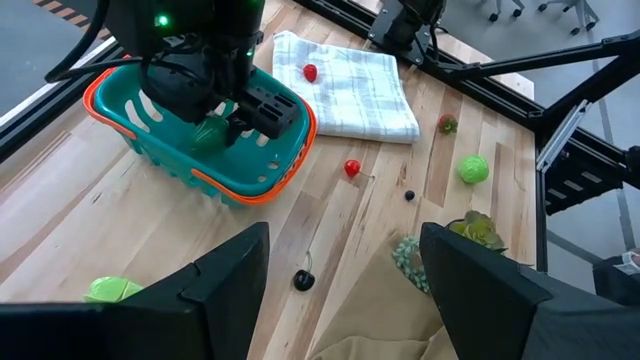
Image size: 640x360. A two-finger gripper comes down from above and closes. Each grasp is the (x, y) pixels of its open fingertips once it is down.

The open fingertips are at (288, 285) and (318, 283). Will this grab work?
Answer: Yes

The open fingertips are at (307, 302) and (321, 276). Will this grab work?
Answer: No

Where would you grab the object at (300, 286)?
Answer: [[290, 266], [314, 297]]

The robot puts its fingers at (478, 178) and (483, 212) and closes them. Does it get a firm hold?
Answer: No

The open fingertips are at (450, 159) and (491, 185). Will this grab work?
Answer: Yes

